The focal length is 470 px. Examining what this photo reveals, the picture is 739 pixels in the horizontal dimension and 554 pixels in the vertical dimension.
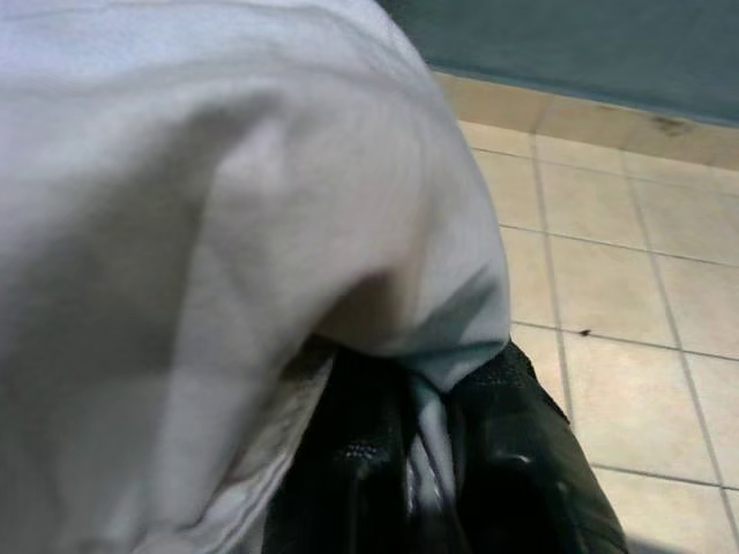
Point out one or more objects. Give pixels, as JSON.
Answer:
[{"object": "grey blanket", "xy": [232, 264]}]

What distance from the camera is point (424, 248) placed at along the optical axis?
5.8 centimetres

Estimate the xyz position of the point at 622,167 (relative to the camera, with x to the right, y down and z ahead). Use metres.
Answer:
(0.585, -0.254, 1.068)

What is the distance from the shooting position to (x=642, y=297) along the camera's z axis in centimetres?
86.7

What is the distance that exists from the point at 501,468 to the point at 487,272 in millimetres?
25

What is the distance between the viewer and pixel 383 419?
0.060 m

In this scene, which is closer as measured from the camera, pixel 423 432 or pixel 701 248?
pixel 423 432

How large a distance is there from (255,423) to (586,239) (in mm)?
972

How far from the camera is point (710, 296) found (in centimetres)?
89.0

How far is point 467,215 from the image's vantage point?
0.207 ft

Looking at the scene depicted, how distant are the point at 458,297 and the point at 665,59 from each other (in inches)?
41.90

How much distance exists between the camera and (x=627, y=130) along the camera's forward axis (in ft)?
3.399

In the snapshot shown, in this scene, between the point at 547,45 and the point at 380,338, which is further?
the point at 547,45

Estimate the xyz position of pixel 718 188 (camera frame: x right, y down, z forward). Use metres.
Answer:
(0.816, -0.208, 1.075)

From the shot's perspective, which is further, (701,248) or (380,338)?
(701,248)

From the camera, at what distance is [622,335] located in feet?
2.700

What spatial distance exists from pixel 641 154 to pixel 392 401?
1.248 meters

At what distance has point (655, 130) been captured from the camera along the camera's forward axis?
40.28 inches
